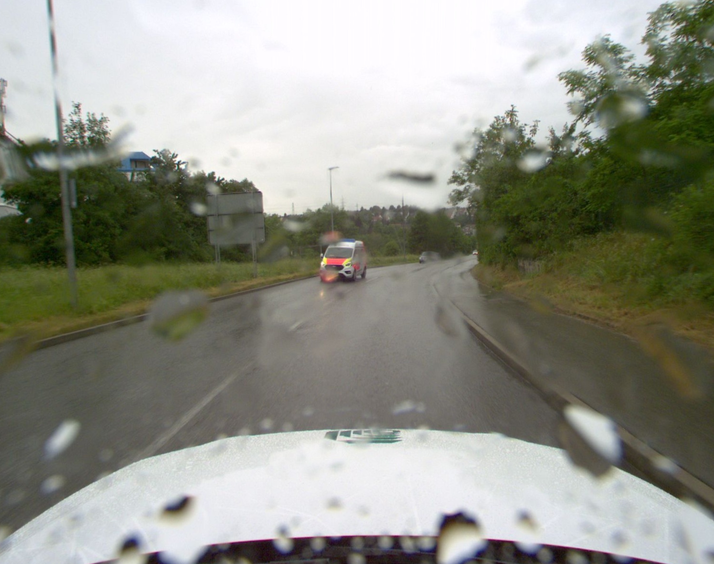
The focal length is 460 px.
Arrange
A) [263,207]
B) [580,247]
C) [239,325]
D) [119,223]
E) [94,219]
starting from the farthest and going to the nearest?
[119,223] > [94,219] > [263,207] > [580,247] > [239,325]

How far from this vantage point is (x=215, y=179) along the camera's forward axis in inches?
1935

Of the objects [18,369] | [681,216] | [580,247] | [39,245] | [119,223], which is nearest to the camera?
[18,369]

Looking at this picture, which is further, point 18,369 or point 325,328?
point 325,328

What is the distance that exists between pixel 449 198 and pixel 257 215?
2041 cm

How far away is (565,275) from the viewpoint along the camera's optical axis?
13.9 meters

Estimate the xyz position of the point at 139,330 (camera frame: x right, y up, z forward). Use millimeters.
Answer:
(-4359, -941, 9386)

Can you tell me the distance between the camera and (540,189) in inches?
725

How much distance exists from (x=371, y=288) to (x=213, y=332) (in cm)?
1230

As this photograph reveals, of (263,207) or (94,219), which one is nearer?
(263,207)

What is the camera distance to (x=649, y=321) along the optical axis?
7.73m

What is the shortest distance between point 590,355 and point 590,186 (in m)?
10.1

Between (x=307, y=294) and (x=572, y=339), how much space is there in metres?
11.4

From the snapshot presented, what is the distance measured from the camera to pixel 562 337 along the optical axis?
774 centimetres

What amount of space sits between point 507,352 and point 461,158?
33.4 metres

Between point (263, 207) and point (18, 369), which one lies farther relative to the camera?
point (263, 207)

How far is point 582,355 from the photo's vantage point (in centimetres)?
639

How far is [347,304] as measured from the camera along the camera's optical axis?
47.8 feet

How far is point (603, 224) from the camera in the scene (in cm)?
1591

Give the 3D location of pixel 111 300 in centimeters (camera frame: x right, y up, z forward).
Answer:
(-623, -43, 1183)

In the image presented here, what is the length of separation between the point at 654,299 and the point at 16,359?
10.6 meters

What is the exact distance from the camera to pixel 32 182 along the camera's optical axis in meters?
27.3

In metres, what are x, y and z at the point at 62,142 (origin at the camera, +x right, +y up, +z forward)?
(-6.39, 3.00, 9.88)
